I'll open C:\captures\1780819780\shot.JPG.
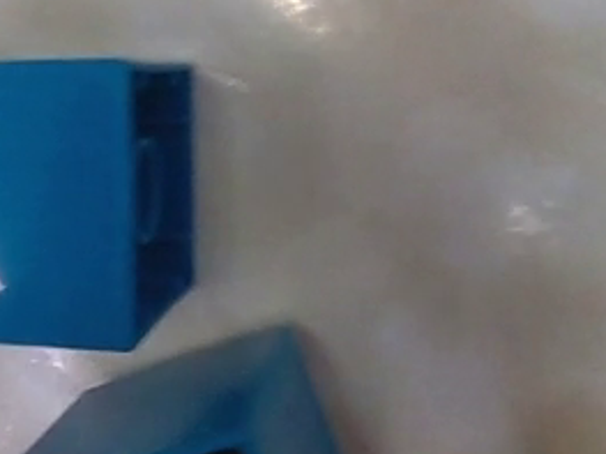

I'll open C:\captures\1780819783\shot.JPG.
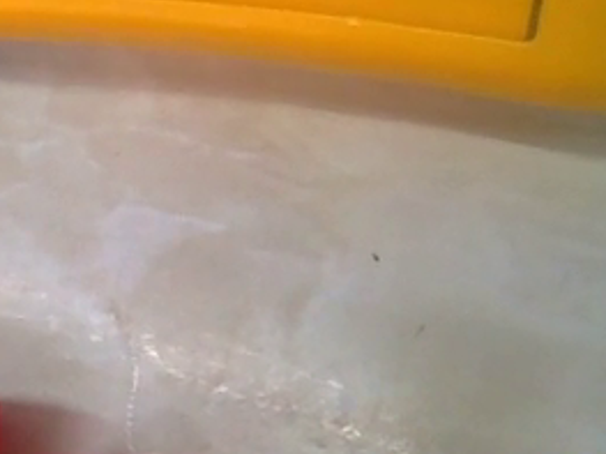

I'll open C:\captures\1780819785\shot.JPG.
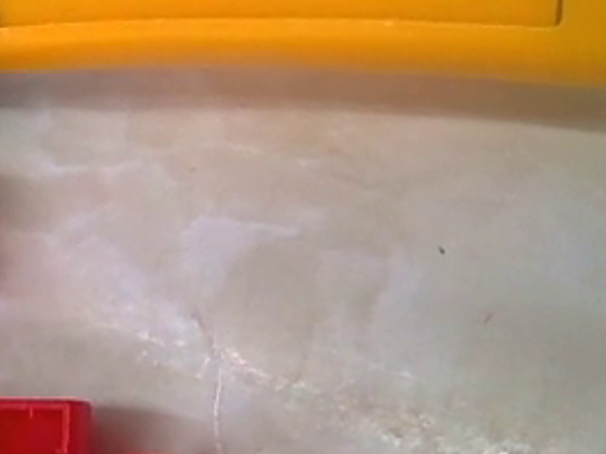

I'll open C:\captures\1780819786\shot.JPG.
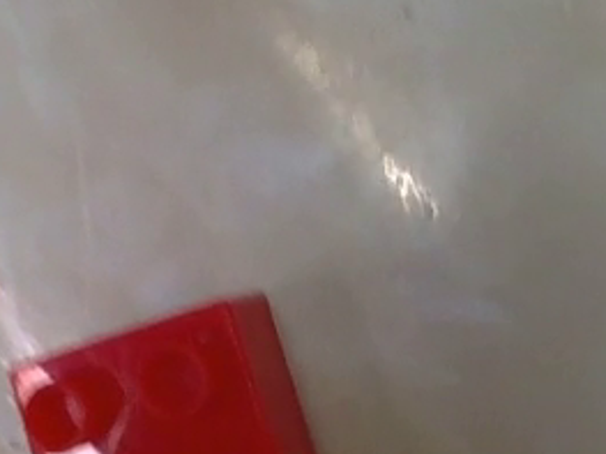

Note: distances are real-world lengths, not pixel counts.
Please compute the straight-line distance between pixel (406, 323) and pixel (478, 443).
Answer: ~2 cm
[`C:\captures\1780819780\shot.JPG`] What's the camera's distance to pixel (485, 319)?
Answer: 12 cm.
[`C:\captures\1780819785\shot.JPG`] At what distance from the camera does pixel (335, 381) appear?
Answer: Approximately 15 cm.
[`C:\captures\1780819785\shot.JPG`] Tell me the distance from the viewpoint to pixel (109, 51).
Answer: Close to 14 cm.
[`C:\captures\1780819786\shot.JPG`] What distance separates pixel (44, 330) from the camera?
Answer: Around 13 cm.
